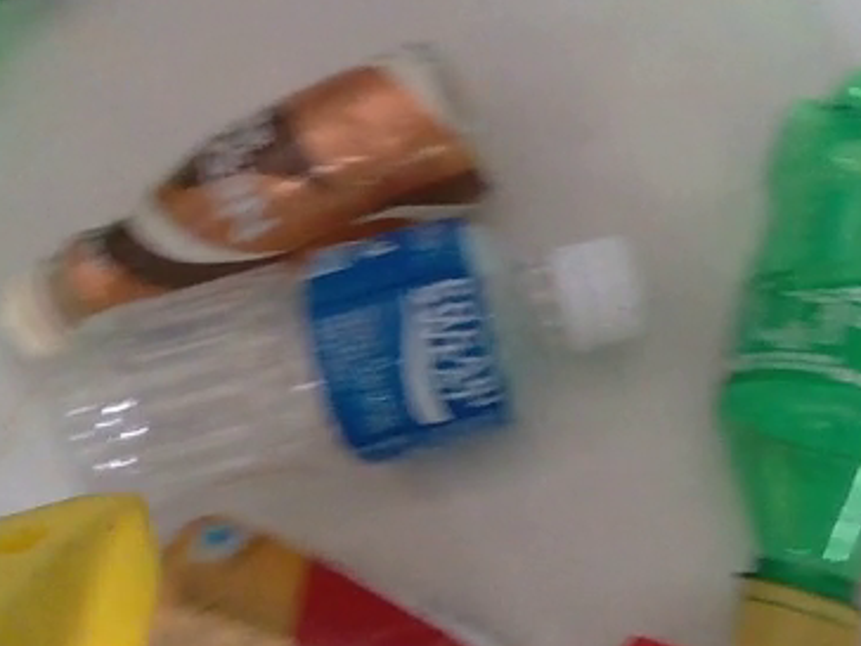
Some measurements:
Input: To fix the centring error on the green bottle at x=845, y=377, should the camera be rotated left or right?
[A] right
[B] left
Output: A
Input: Sweeping your gaze up the frame from its lower edge, which would you notice first, the green bottle at x=845, y=377 or the yellow cap at x=798, y=632?
[A] the green bottle
[B] the yellow cap
Output: B
Input: Trimming one side off the image so that the green bottle at x=845, y=377 is cut out, which side goes, the left or right?
[A] right
[B] left
Output: A
Input: In a y-up frame laid over the photo, is the y component of the offset vector from the green bottle at x=845, y=377 toward the yellow cap at x=798, y=632 positive or negative?
[A] negative
[B] positive
Output: A
